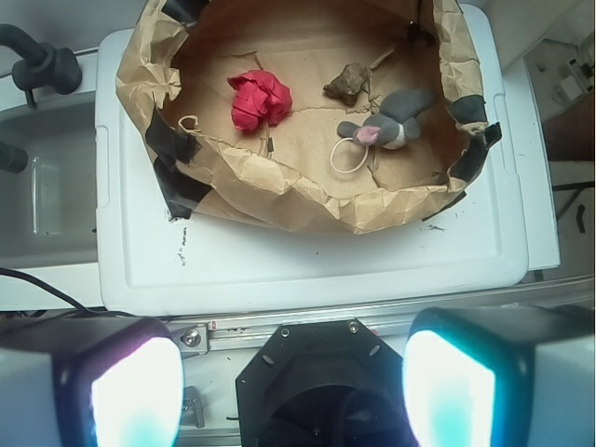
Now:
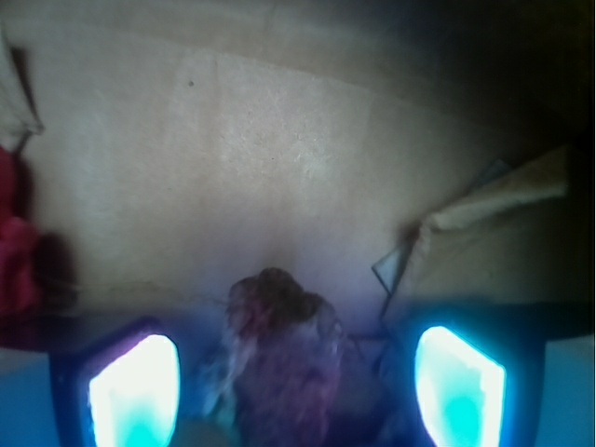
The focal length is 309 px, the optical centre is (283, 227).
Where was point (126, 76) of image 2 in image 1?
[289, 62]
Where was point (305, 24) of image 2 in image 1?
[327, 38]
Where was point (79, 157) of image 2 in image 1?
[283, 82]
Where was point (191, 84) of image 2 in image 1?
[304, 59]
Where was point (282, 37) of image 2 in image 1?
[323, 42]
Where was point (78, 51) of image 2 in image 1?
[275, 59]
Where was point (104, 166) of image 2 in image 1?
[289, 83]
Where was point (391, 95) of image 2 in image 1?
[353, 47]
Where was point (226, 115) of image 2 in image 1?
[315, 63]
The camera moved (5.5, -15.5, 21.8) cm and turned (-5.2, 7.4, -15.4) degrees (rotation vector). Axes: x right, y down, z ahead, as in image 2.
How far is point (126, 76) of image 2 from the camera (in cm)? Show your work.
Match in image 1: (289, 62)
Lens distortion: too large to triangulate
Depth by eye ≈ 7.3 cm
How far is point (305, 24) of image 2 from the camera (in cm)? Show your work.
Match in image 1: (327, 38)
Lens distortion: too large to triangulate
Depth by eye ≈ 7.4 cm
